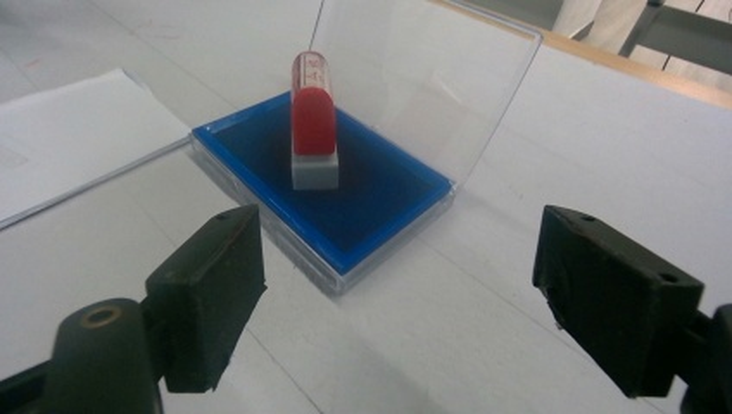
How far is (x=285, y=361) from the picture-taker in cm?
15.1

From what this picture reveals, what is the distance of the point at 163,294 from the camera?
0.064 metres

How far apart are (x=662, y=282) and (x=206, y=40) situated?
37.5 centimetres

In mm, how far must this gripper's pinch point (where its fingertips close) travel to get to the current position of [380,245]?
64

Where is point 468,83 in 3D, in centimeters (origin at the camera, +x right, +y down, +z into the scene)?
(6.3, -7.4, 22.7)

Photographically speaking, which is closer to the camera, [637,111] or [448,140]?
[448,140]

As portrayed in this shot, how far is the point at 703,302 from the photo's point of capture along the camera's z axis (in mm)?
186

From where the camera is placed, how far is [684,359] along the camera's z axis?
0.213ft

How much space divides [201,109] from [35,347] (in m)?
0.172

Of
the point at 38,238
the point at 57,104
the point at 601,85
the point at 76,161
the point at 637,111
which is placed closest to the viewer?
the point at 38,238

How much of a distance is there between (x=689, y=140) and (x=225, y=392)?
14.07 inches

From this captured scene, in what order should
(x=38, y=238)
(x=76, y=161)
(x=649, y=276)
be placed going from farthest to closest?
(x=76, y=161) > (x=38, y=238) > (x=649, y=276)

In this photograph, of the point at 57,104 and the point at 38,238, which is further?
the point at 57,104

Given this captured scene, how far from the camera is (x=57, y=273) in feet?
0.553

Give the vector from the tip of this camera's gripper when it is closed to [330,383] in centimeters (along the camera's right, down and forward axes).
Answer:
(-2.2, 6.3, 3.4)

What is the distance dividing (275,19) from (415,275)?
31.8cm

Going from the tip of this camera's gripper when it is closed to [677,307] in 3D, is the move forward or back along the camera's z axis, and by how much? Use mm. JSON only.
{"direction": "back", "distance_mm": 48}

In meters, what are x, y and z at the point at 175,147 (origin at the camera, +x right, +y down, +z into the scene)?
(-0.117, -0.036, 0.230)

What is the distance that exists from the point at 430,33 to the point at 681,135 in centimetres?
22.3

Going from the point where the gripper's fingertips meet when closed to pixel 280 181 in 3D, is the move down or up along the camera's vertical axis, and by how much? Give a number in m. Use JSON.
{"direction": "up", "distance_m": 0.019}

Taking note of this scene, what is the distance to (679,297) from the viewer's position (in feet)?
0.208

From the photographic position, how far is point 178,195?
207 millimetres

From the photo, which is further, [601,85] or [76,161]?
[601,85]

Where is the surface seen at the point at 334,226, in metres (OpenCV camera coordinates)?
(-0.015, 0.010, 0.180)

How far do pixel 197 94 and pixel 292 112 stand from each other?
0.463 ft

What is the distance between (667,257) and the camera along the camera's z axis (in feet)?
0.675

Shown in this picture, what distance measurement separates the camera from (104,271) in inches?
6.73
